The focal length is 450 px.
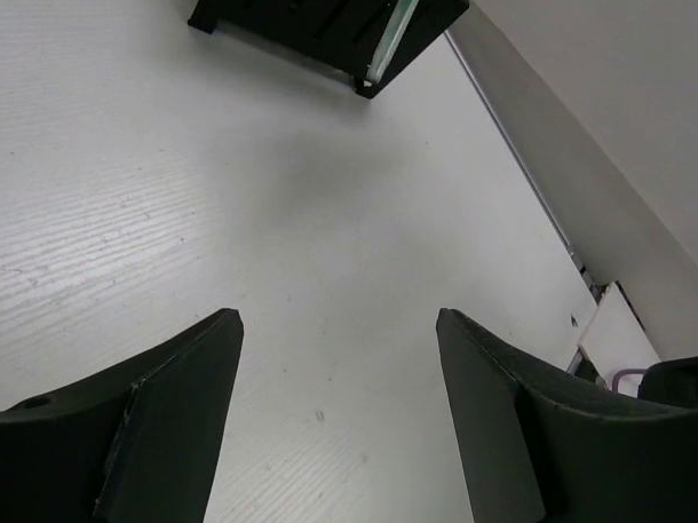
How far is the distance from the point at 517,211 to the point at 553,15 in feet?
0.900

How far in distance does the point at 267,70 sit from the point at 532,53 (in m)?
0.431

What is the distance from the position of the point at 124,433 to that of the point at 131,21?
0.337m

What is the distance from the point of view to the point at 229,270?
29.9cm

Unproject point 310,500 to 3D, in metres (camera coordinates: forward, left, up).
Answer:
(0.277, 0.024, -0.150)

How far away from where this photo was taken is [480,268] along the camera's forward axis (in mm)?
481

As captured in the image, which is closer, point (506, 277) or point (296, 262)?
point (296, 262)

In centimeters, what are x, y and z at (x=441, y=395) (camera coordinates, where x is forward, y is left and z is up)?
(37.9, -7.9, -11.4)

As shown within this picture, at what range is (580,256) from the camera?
0.682 metres

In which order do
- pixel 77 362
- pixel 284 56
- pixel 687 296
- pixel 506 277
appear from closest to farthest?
pixel 77 362, pixel 284 56, pixel 506 277, pixel 687 296

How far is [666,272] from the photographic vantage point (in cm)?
63.2

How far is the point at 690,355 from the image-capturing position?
649 millimetres

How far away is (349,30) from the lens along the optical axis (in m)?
0.374

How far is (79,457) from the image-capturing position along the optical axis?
0.205ft

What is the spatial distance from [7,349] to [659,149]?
0.712m

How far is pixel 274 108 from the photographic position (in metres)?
0.376

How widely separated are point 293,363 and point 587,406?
0.254 m

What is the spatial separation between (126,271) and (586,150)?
2.049 ft

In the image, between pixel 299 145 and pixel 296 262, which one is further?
pixel 299 145

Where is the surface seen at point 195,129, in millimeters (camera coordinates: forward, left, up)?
(321, 110, 94)

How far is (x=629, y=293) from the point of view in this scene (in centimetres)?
67.2

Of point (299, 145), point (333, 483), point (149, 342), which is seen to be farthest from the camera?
point (299, 145)

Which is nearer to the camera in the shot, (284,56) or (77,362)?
(77,362)
